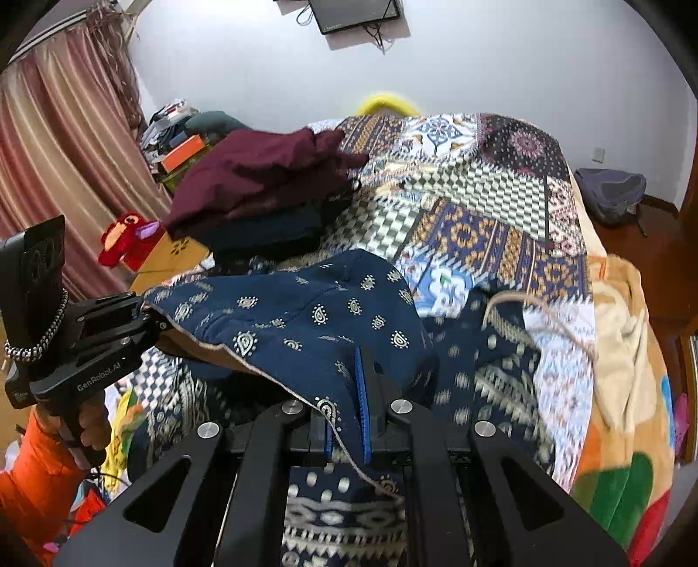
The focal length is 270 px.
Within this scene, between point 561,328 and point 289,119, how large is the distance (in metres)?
1.673

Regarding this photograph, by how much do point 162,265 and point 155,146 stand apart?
1308mm

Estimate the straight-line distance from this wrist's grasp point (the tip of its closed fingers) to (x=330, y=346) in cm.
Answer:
1.7

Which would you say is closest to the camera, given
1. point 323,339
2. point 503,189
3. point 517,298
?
point 323,339

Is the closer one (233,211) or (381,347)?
(381,347)

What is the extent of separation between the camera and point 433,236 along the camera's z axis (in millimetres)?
364

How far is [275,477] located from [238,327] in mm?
74

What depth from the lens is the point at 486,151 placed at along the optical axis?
47.8 centimetres

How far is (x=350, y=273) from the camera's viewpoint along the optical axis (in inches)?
7.09

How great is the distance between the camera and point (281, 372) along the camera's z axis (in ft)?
0.322

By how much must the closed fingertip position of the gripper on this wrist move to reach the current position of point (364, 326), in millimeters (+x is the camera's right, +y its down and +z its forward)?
(12, -16, 17)

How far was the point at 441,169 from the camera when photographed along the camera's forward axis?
485mm

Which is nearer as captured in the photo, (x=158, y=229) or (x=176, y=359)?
(x=176, y=359)

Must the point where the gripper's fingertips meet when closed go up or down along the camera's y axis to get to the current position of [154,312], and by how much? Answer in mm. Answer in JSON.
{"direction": "up", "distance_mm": 22}

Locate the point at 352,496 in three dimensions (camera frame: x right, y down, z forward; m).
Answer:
(0.008, 0.148, 0.151)

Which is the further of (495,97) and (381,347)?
(495,97)

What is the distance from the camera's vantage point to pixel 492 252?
33.8 cm

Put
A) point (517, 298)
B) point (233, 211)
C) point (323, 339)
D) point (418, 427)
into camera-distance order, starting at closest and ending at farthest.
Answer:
point (418, 427) → point (323, 339) → point (517, 298) → point (233, 211)

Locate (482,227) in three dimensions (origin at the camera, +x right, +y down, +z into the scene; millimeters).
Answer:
(214, -95, 362)

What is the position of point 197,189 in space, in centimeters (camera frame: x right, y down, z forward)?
(-20.7, -14.4, 33.0)

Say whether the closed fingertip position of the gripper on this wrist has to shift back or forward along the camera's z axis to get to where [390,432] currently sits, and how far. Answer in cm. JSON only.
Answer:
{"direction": "back", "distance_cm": 5.7}

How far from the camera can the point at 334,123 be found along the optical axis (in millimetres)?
671

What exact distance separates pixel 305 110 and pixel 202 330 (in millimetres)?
1593

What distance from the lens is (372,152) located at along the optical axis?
58.5cm

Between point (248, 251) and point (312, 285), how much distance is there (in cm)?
32.3

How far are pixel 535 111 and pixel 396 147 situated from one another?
106.7cm

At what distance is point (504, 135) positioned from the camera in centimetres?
47.9
